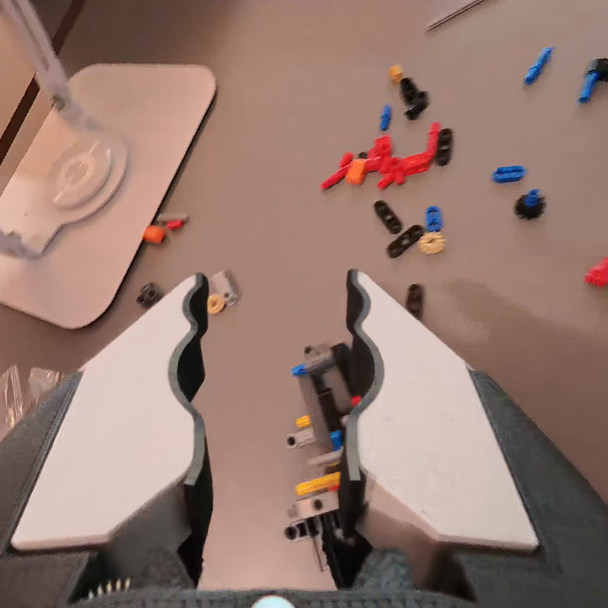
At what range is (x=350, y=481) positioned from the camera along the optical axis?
0.071 metres

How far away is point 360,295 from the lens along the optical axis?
0.396 ft

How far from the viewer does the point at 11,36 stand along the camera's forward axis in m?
0.472

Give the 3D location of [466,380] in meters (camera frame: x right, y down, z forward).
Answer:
(0.033, 0.016, 0.091)

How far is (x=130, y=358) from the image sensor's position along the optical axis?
3.68 inches

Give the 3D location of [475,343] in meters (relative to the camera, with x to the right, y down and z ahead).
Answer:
(0.084, 0.020, 0.221)

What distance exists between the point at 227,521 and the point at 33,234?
0.263 m

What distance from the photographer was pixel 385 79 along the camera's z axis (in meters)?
0.300

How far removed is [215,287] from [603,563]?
0.238 m

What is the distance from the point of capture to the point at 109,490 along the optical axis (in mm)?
65

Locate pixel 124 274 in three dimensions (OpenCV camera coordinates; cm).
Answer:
(-12.6, -2.0, 29.8)

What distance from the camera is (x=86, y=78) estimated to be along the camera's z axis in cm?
39.3

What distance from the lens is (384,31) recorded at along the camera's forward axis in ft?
1.038

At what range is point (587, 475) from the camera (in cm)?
18.9

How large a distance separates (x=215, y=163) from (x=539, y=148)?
20.3cm
